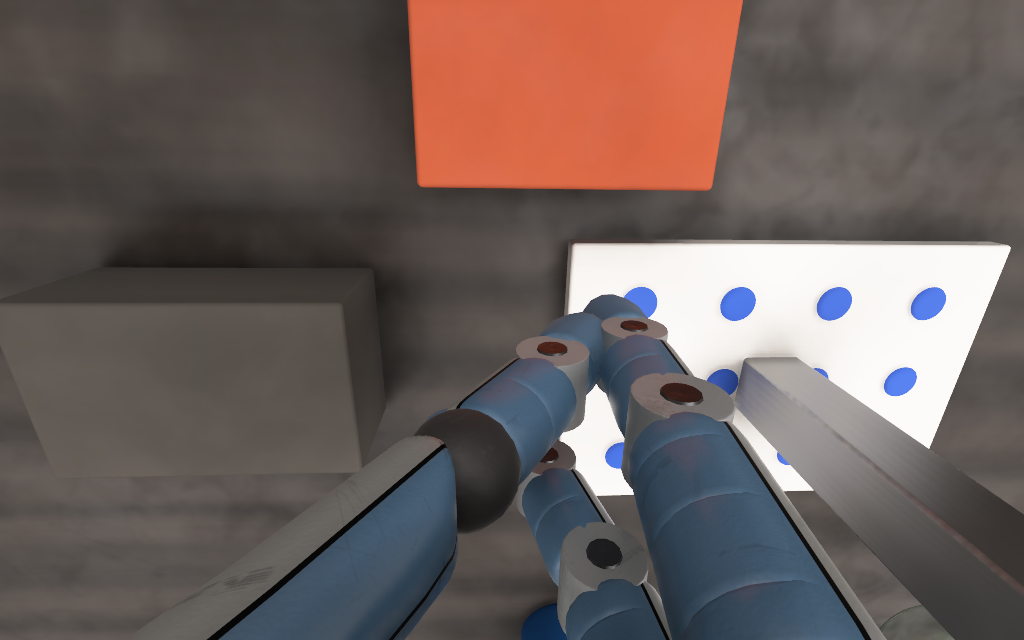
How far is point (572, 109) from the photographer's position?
0.160m

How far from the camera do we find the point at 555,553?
10.0cm

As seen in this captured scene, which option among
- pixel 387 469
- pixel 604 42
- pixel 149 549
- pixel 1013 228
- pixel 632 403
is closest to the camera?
pixel 387 469

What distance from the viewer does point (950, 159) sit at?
22.3 centimetres

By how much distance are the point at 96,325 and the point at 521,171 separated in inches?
6.67

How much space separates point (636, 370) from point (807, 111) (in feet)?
0.635

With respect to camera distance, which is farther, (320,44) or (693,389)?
(320,44)

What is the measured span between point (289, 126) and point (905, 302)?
310mm

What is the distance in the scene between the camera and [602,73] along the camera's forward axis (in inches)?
6.17

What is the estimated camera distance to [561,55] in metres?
0.154

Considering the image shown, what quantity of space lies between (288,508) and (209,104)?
22.0 cm

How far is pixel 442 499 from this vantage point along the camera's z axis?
59mm

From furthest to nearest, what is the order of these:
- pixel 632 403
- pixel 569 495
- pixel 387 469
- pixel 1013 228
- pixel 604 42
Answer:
pixel 1013 228 > pixel 604 42 > pixel 569 495 > pixel 632 403 > pixel 387 469

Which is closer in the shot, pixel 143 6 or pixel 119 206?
pixel 143 6

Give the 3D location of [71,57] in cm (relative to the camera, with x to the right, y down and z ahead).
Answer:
(-18.1, -10.8, 18.9)

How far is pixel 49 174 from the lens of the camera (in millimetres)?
205

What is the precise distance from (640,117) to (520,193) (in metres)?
0.070

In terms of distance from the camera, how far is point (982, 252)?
0.228 metres

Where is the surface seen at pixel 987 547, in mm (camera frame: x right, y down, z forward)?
(133, 64, 129)

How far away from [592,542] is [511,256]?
0.508 ft

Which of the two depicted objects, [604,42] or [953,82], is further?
[953,82]

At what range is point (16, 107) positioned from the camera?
0.639 feet

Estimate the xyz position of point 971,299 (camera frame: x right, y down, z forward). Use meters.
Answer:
(0.236, -0.011, 0.237)
